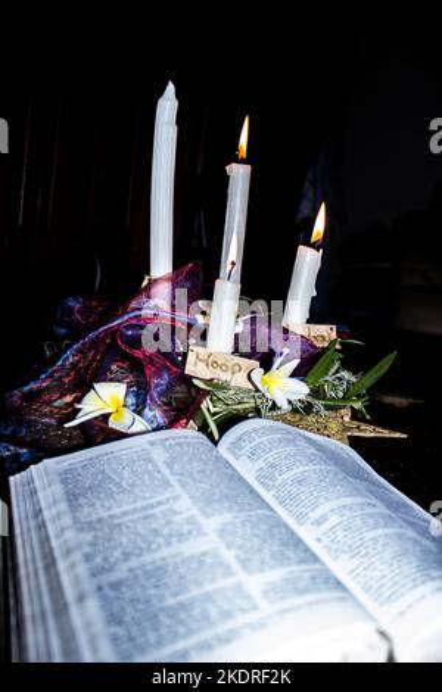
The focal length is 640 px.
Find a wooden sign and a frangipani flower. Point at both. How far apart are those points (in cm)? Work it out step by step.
Wooden sign: pixel (220, 367), depth: about 53.9 cm
Frangipani flower: pixel (109, 405), depth: about 53.6 cm
Offset across the image: about 9.9 cm
Depth offset = 53.9 - 53.6 = 0.3 cm
Total distance = sqrt(offset across the image^2 + depth offset^2) = sqrt(9.9^2 + 0.3^2) = 9.9 cm
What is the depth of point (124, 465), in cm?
47.0
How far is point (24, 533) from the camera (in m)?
0.42
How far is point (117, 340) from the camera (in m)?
0.58
